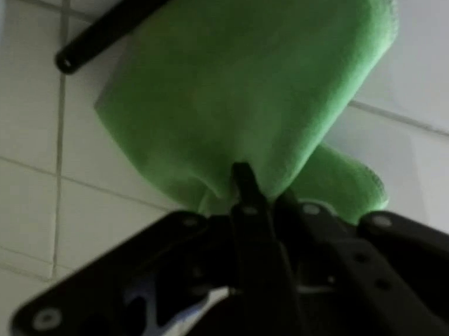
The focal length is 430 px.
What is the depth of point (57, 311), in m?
0.087
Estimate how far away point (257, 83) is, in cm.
14.7
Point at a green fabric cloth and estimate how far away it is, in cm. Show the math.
Position in the image: (252, 56)
Opposite edges: (120, 64), (364, 79)
Size in pixels = √((364 - 120)² + (79 - 64)²) = 244 px
True size ≈ 9.1 cm
Depth = focal length · true size / size in pixels = 430 · 9.1 / 244 = 16.0 cm
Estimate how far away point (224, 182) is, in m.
0.159
